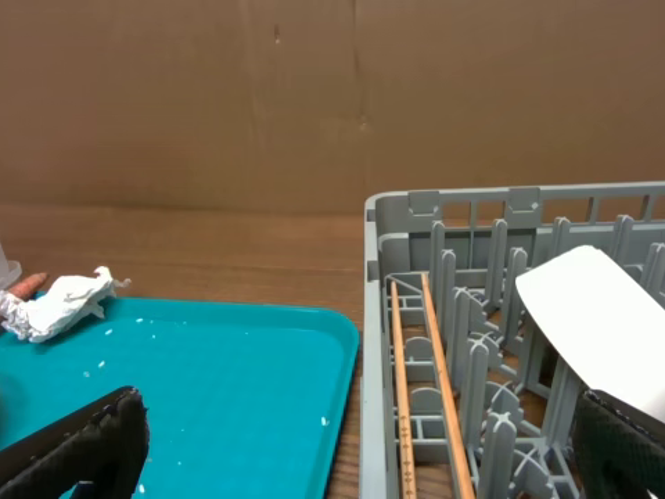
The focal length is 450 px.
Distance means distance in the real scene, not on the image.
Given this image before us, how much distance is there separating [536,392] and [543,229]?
169 millimetres

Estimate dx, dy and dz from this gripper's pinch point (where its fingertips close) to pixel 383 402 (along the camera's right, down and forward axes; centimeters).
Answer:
(1.6, 3.1, 9.7)

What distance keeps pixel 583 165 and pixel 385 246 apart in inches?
11.25

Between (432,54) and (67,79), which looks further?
(67,79)

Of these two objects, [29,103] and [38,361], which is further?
[29,103]

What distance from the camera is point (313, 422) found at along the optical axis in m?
0.314

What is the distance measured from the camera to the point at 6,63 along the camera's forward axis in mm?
685

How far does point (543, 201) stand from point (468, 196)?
0.079 m

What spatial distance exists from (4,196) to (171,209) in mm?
340

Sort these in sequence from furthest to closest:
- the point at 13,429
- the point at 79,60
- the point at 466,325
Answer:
the point at 79,60 > the point at 13,429 > the point at 466,325

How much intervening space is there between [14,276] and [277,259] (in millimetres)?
305

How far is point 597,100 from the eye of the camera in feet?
1.596

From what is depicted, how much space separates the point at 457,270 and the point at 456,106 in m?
0.223

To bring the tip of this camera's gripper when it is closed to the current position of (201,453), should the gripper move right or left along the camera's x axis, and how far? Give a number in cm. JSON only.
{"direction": "left", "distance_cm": 9.1}

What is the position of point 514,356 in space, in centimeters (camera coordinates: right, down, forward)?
(14.6, 8.6, 35.1)

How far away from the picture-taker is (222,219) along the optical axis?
66.4 cm

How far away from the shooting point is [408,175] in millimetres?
589

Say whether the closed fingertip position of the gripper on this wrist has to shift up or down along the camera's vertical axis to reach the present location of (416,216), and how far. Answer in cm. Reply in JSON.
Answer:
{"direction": "up", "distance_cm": 6.5}

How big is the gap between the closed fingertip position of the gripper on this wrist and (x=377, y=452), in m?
0.088

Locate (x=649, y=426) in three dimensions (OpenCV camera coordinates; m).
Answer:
(0.053, 0.029, 0.071)

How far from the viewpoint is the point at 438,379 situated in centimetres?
29.8

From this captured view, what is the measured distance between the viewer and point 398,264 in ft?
1.420

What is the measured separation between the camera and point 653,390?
20.1cm

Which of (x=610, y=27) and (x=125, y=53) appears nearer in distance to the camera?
(x=610, y=27)

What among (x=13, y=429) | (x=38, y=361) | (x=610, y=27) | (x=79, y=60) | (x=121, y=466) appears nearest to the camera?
(x=121, y=466)

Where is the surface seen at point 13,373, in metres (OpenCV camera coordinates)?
(-0.264, 0.103, 0.386)

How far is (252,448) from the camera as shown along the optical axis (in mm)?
298
